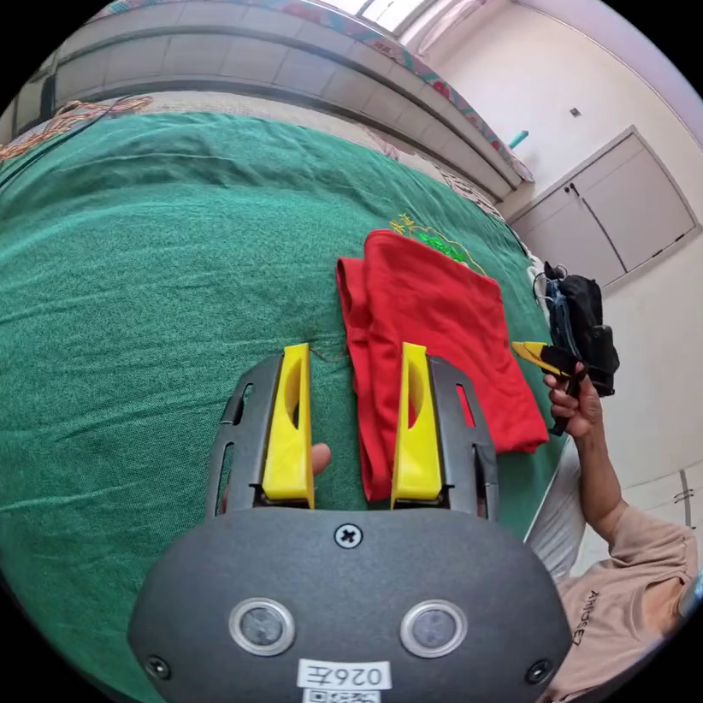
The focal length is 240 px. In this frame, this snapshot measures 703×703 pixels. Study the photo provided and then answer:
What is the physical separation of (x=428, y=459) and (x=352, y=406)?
12.5 centimetres

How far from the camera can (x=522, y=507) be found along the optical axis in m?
0.269

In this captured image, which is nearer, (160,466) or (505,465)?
(160,466)

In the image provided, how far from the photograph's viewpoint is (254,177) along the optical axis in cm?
24.5

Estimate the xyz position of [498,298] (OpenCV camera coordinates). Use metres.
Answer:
(0.247, -0.090, 0.356)

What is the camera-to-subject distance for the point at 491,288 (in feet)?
1.126

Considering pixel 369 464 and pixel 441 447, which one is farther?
pixel 369 464

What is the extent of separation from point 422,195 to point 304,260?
39.3 cm

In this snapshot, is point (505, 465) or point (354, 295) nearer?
point (354, 295)

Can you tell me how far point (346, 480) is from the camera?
0.166 m

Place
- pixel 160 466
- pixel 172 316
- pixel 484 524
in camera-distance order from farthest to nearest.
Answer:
pixel 172 316
pixel 160 466
pixel 484 524

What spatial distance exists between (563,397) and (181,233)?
525mm

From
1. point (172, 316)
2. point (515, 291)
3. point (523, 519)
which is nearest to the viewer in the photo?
point (172, 316)

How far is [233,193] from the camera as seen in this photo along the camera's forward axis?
0.737 ft

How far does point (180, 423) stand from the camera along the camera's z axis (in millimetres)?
128

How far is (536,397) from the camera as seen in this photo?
401 millimetres

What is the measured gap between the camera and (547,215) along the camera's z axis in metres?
1.697

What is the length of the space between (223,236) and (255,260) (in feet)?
0.137

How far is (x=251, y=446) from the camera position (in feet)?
0.237

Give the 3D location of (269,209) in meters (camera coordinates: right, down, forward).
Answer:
(-0.093, -0.159, 0.236)

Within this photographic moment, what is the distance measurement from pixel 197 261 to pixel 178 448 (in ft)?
0.481

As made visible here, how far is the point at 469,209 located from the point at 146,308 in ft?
2.545

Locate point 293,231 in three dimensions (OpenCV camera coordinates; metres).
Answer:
(-0.062, -0.128, 0.235)
